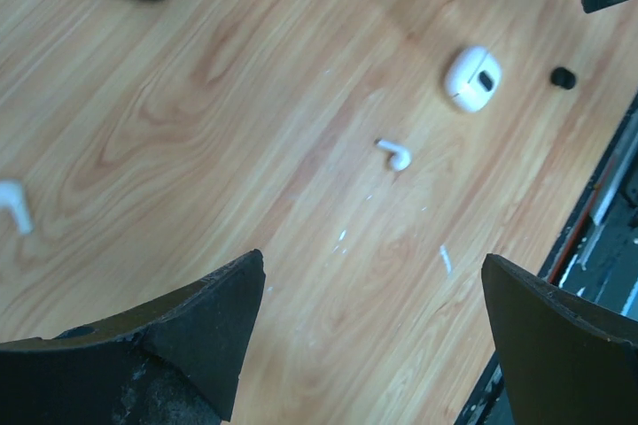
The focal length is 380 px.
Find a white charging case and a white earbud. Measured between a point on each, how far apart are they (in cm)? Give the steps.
White charging case: pixel (475, 74), depth: about 32.4 cm
White earbud: pixel (399, 161), depth: about 31.5 cm
Gap across the image: about 10.0 cm
Depth gap = 32.4 - 31.5 = 0.9 cm
Distance = sqrt(gap across the image^2 + depth gap^2) = sqrt(10.0^2 + 0.9^2) = 10.0 cm
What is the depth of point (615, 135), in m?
0.446
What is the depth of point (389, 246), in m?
0.332
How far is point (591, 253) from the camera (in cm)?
44.5
